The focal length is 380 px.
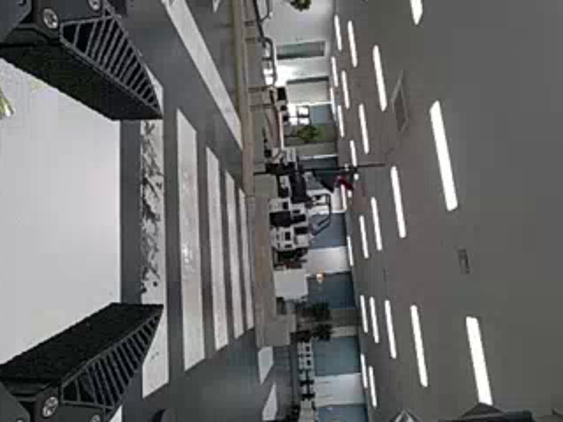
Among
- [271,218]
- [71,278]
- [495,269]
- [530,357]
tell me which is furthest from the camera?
[271,218]

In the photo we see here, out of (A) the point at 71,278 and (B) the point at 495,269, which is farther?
(B) the point at 495,269

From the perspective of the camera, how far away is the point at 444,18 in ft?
13.059

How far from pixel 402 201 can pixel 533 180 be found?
12.374 ft

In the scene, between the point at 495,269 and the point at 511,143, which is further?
the point at 495,269

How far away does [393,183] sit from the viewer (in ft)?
22.024

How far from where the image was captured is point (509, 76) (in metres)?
2.828

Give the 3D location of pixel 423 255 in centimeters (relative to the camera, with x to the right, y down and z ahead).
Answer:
(205.5, 65.1, 545.9)

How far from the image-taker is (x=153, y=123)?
287.0cm

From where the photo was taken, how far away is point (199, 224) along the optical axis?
12.427 ft

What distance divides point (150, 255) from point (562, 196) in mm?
2700

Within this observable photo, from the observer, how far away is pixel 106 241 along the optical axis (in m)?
0.662

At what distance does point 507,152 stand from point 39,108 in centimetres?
322.2

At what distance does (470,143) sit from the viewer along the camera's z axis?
11.800ft

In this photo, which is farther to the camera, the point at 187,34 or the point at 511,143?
the point at 187,34

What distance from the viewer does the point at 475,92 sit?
11.151 feet

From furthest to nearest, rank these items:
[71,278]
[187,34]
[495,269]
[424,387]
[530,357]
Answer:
[424,387] > [187,34] > [495,269] > [530,357] > [71,278]

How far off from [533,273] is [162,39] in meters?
3.482

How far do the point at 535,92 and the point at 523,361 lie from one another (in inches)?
82.08

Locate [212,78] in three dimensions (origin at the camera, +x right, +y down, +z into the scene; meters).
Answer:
(-0.885, -1.705, 4.919)

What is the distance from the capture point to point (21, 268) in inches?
18.59

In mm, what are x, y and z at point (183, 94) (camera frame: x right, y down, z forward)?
(-938, -1131, 3716)

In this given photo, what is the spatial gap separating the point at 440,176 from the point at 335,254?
9.703 metres
